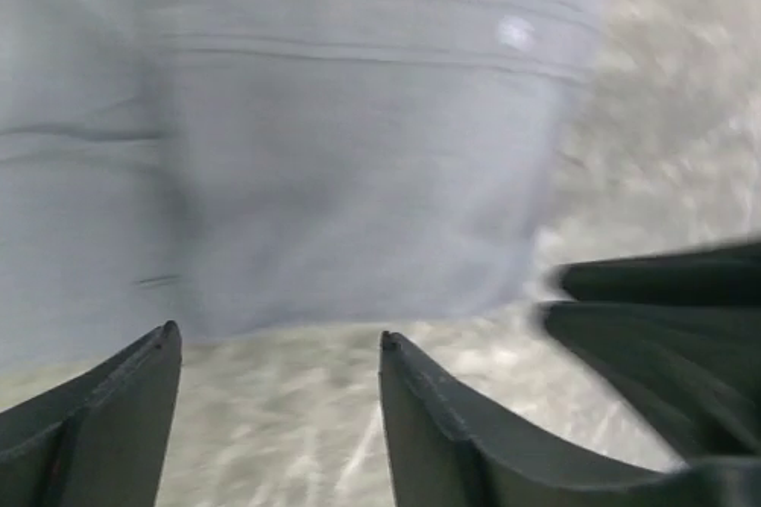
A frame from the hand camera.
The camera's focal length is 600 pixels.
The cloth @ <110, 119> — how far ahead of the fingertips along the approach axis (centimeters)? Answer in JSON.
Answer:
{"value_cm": 10}
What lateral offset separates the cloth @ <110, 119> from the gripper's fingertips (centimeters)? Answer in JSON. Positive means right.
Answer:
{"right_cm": -7}
